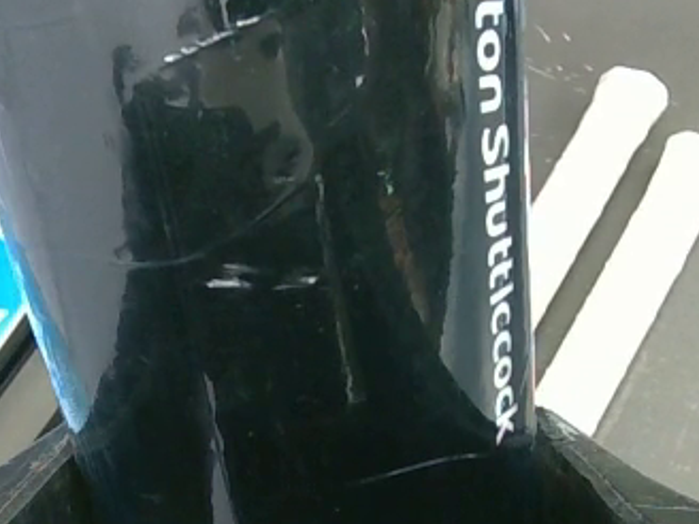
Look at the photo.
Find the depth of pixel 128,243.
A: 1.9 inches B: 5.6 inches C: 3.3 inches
C

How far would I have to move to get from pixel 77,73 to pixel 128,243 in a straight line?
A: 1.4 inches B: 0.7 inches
B

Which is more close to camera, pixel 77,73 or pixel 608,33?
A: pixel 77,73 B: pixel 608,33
A

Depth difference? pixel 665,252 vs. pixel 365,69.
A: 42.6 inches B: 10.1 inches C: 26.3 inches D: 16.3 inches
B

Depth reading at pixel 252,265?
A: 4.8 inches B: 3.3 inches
B

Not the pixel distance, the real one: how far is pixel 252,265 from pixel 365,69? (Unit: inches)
0.9 inches

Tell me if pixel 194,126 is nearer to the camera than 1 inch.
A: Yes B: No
B

